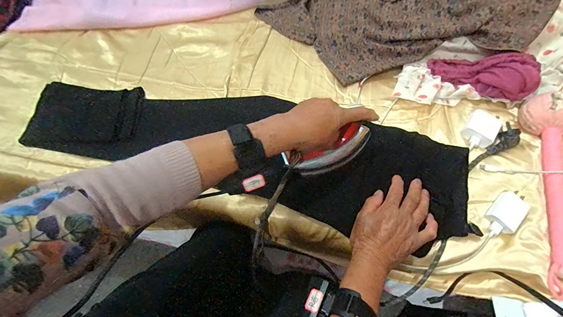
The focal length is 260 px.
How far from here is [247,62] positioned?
586 mm

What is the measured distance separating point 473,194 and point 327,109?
0.959 ft

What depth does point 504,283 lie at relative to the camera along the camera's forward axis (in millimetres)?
400

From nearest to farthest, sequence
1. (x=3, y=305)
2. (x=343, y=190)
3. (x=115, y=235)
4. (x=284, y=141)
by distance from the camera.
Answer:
(x=3, y=305), (x=115, y=235), (x=284, y=141), (x=343, y=190)

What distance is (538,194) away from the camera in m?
0.422

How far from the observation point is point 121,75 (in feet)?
1.853

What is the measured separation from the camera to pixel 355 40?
1.912 feet

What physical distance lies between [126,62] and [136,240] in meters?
0.398

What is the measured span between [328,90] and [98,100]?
46.3cm

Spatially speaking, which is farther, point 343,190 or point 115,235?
point 343,190

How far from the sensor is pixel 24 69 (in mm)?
549

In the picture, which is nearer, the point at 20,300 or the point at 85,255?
the point at 20,300

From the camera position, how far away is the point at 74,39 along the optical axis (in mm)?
606

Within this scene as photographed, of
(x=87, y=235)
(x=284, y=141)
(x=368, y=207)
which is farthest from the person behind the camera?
(x=368, y=207)

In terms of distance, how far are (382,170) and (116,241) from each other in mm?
403

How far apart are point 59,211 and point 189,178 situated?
11.1 cm

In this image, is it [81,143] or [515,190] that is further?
[81,143]

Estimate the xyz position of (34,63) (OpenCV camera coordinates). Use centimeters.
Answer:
(-52.8, -20.3, 55.9)

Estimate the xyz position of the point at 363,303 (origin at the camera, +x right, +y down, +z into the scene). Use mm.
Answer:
(102, 180, 325)

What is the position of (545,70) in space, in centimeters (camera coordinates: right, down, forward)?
(54.9, -18.3, 54.2)

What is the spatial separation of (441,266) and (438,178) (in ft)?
0.456

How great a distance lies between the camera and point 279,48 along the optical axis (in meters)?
0.617

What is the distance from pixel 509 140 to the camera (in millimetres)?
471
